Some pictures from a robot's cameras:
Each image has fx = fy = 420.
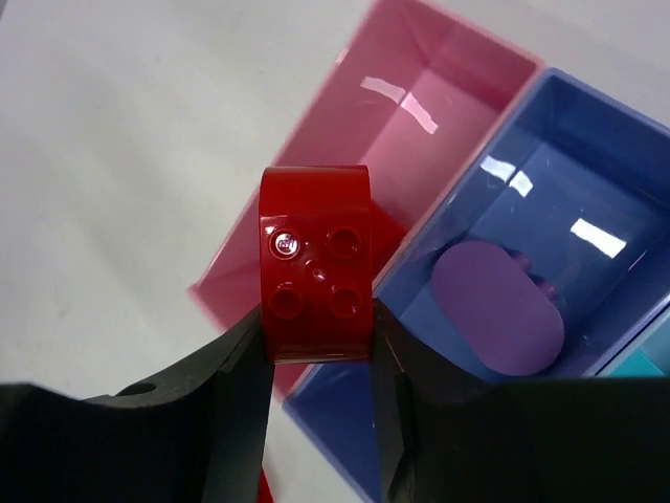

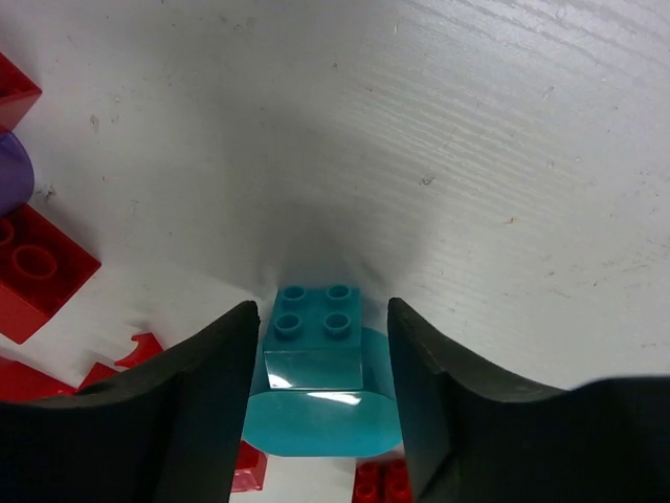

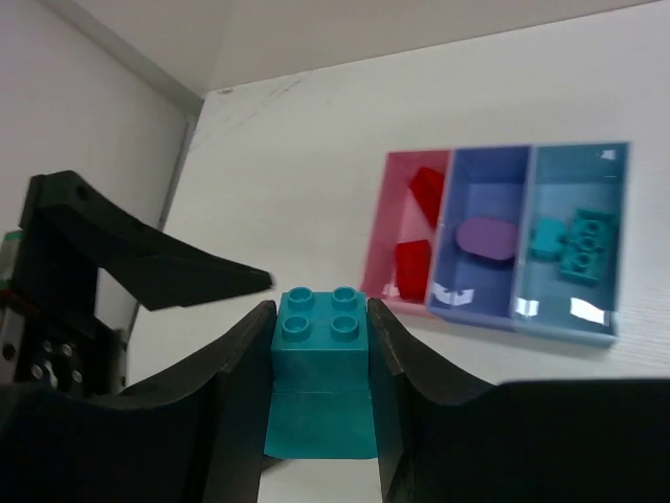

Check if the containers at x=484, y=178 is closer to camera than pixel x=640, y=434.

nope

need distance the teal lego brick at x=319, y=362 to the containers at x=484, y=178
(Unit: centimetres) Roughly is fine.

approximately 38 cm

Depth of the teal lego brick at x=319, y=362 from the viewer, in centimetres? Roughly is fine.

approximately 13 cm

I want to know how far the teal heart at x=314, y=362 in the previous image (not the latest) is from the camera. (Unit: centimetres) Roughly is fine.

approximately 13 cm

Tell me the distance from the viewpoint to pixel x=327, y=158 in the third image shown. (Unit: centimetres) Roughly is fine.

approximately 59 cm

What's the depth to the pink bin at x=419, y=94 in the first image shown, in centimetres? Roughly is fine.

approximately 23 cm

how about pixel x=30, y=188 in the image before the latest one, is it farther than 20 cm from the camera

nope

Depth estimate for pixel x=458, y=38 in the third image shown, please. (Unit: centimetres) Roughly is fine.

approximately 53 cm

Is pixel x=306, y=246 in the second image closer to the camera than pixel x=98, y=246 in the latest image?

yep

